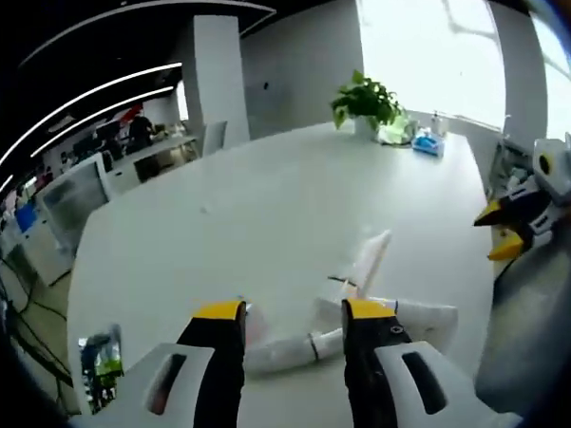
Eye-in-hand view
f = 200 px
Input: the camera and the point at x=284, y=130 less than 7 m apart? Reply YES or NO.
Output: YES
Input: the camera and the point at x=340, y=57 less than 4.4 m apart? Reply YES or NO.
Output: YES
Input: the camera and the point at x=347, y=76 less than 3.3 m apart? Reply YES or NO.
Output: YES
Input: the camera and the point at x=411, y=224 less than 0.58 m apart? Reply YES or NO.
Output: YES
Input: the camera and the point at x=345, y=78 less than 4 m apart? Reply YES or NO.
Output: YES
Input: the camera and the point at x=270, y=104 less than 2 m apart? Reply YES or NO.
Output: NO
